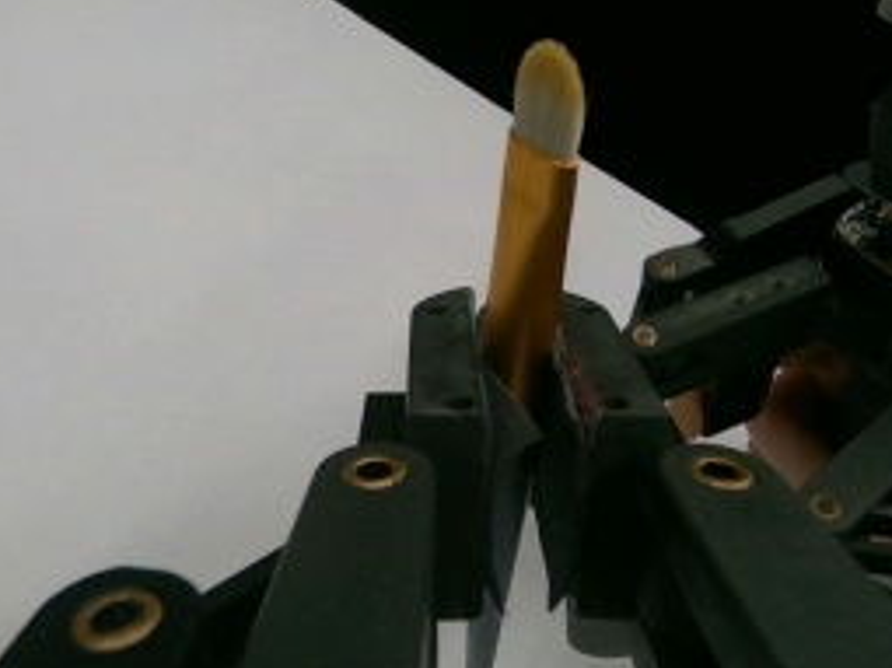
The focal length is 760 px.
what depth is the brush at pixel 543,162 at 0.085 m
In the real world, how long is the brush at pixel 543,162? 0.041 m
